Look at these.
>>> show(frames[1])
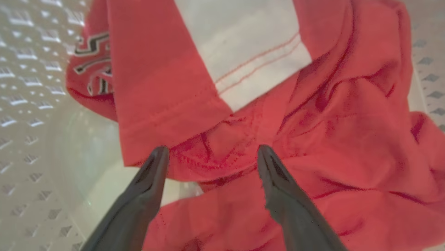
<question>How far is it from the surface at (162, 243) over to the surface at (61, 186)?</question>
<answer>approximately 3 inches</answer>
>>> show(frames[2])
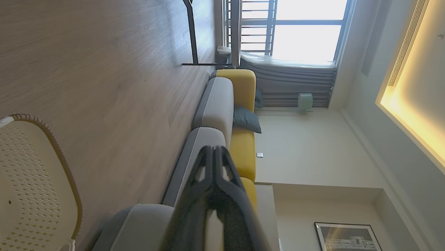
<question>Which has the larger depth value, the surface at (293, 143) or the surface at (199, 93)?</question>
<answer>the surface at (293, 143)</answer>
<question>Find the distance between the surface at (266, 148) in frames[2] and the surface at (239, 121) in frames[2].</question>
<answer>approximately 22 inches</answer>
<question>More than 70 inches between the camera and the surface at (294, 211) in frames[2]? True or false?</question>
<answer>true</answer>
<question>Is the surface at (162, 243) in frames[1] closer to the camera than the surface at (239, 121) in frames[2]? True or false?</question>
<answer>true</answer>
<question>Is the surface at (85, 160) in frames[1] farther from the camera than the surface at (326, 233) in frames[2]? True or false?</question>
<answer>false</answer>
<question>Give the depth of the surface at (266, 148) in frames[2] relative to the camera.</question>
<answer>approximately 118 inches</answer>
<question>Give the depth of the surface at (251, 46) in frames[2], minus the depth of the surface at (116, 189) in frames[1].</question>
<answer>140 inches</answer>
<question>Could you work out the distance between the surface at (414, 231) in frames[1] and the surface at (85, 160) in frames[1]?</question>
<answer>approximately 8 inches</answer>
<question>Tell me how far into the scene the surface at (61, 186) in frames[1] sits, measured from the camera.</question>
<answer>approximately 5 inches</answer>
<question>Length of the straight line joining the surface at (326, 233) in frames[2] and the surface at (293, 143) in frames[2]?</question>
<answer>approximately 46 inches</answer>
